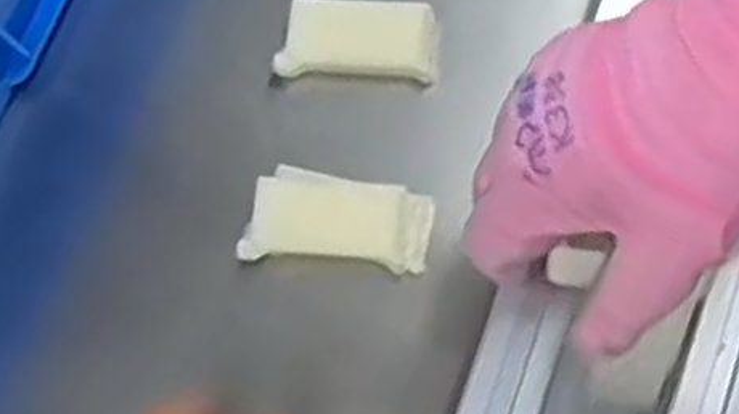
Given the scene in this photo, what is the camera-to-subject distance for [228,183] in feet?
1.867

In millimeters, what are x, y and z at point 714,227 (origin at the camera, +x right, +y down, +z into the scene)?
(95, 6, 291)

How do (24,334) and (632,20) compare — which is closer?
(632,20)

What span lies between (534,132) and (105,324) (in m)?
0.325

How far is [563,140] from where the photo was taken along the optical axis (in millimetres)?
303

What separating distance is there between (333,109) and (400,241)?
8.7cm

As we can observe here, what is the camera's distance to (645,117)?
291mm

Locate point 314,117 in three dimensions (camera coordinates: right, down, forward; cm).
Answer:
(-2.9, -4.7, 57.0)

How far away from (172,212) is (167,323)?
57 millimetres

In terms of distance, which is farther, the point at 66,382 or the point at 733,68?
the point at 66,382

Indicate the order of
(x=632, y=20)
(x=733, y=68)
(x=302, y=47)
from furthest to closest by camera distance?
(x=302, y=47), (x=632, y=20), (x=733, y=68)

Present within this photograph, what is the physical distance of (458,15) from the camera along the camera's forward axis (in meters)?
0.572

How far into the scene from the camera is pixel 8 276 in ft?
1.850

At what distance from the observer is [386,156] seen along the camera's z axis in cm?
56.0

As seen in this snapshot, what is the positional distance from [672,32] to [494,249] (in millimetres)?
85

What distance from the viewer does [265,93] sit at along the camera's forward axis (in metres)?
0.575

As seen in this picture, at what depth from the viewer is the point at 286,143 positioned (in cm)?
56.8

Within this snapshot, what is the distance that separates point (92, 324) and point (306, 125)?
0.484ft

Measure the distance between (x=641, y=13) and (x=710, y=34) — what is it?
0.031 m

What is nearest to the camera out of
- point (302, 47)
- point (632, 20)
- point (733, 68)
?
point (733, 68)

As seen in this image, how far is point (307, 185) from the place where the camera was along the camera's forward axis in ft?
1.733

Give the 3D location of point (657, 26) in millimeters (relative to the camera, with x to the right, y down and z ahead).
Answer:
(84, -53, 306)
